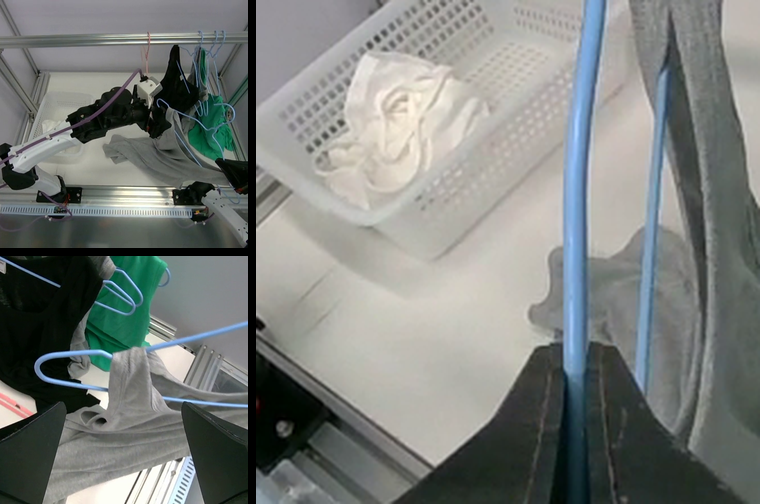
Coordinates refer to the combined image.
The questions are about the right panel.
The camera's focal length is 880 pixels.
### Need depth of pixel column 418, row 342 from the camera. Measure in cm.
74.5 centimeters

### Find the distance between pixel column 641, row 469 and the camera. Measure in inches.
3.6 inches

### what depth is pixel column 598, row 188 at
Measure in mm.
786 millimeters

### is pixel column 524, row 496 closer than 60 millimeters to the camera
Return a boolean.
false

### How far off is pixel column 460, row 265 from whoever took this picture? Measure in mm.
786 millimeters

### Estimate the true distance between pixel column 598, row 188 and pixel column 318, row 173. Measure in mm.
291 millimeters

